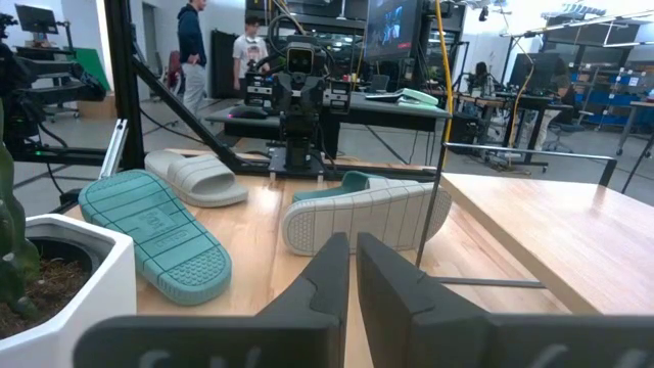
depth of the spot at pixel x=287, y=238
[millimetres] No need to be exact. Number only. 443
Can you measure the spot at pixel x=15, y=259 to the spot at pixel x=384, y=200? [millimetres] No need to be exact. Number only. 372
whats closer to the camera the spot at pixel x=15, y=259 or the spot at pixel x=632, y=91 spot at pixel x=15, y=259
